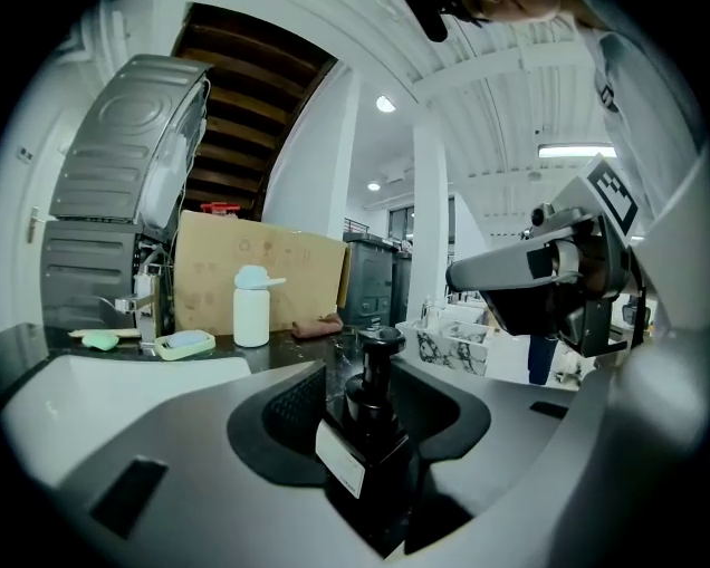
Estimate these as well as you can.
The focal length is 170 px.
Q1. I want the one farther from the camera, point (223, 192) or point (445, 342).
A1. point (223, 192)

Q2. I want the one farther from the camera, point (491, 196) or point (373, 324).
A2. point (491, 196)

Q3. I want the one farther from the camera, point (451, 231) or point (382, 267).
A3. point (451, 231)

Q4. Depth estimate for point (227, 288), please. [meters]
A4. 0.37 metres

